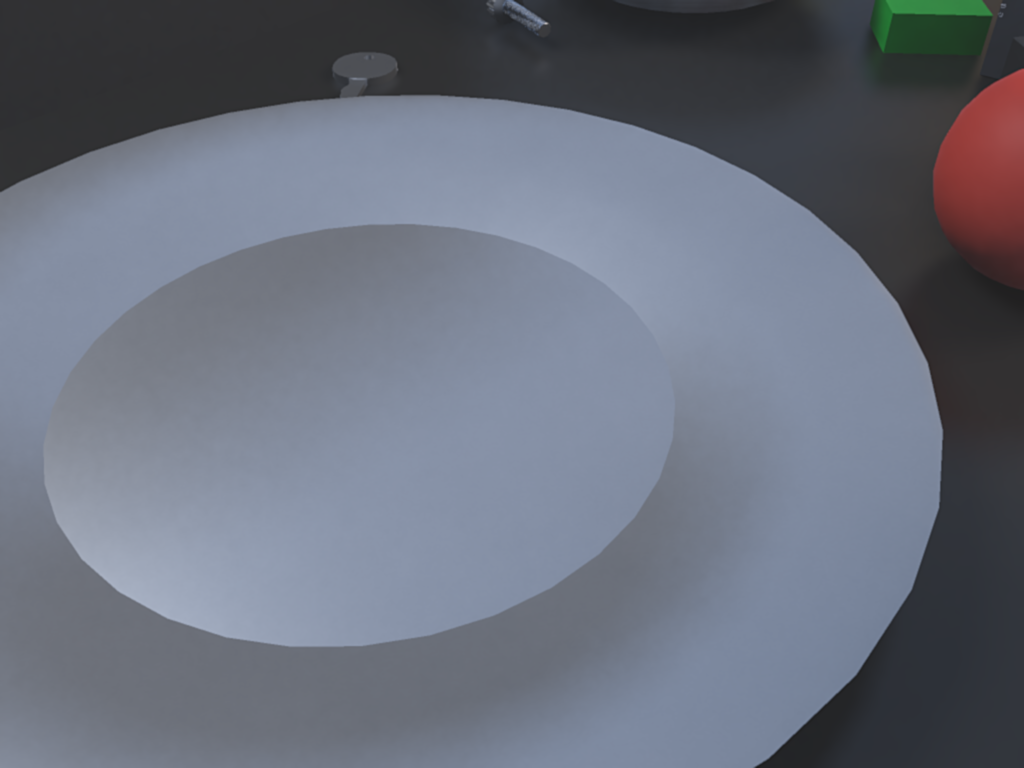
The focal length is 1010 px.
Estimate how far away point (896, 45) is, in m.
0.391
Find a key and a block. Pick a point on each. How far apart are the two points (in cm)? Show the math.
Key: pixel (363, 72), depth ≈ 37.5 cm
Block: pixel (931, 26), depth ≈ 38.6 cm
Gap across the image ≈ 21.6 cm
Depth gap = 38.6 − 37.5 = 1.1 cm
Distance = √(gap across the image² + depth gap²) = √(21.6² + 1.1²) = 21.6 cm
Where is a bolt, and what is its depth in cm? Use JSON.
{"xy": [517, 14], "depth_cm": 40.4}
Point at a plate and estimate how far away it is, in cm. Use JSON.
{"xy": [440, 448], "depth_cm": 22.3}
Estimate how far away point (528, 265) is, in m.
0.277
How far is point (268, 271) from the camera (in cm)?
27.5
